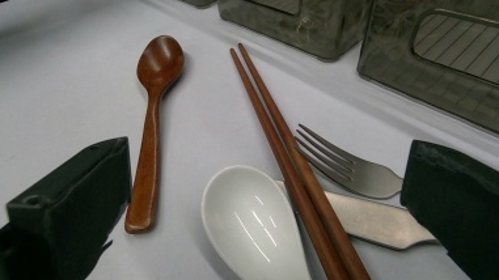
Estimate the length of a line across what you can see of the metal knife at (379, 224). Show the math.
Physical size: about 2.0 cm
Edge pixels: (375, 243), (384, 204)
Apparent size = sqrt((384 - 375)^2 + (243 - 204)^2) = 40 px
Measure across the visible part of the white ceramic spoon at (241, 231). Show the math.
Physical size: about 4.0 cm
Edge pixels: (210, 240), (294, 218)
Apparent size = sqrt((294 - 210)^2 + (240 - 218)^2) = 87 px
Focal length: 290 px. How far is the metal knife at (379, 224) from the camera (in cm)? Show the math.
Depth = focal length * physical size / apparent size = 290 * 2.0 / 40 = 14.5 cm
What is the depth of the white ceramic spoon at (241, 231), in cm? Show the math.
Depth = focal length * physical size / apparent size = 290 * 4.0 / 87 = 13.3 cm
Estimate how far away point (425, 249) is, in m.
0.129
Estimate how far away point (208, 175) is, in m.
0.173
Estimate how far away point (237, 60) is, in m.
0.249
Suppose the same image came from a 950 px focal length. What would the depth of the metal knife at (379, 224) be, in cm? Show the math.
Depth = focal length * physical size / apparent size = 950 * 2.0 / 40 = 47.5 cm
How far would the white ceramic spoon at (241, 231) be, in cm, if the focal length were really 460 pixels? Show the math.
Depth = focal length * physical size / apparent size = 460 * 4.0 / 87 = 21.1 cm
